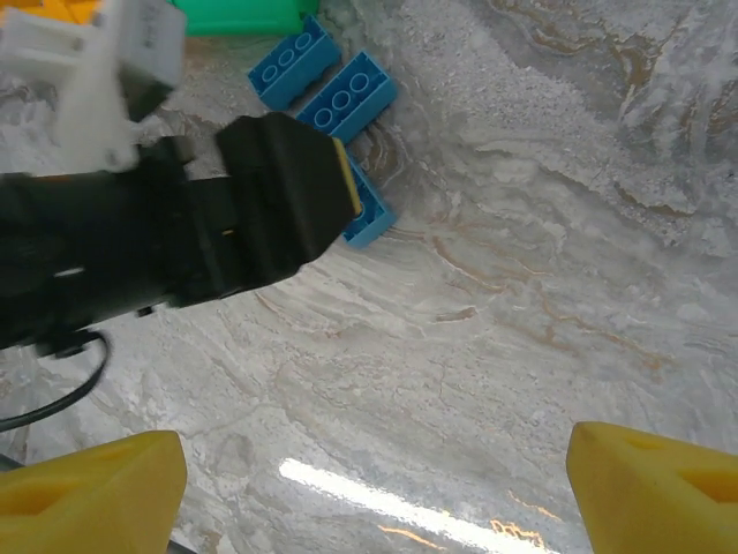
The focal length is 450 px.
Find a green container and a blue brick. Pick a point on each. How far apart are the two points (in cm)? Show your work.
Green container: at (211, 17), depth ≈ 32.7 cm
Blue brick: at (301, 58), depth ≈ 30.3 cm
Gap across the image ≈ 8.2 cm
Depth gap = 32.7 − 30.3 = 2.4 cm
Straight-line distance = √(gap across the image² + depth gap²) = √(8.2² + 2.4²) = 8.5 cm
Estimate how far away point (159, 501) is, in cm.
8.4
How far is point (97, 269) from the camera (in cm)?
15.0
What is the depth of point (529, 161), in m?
0.264
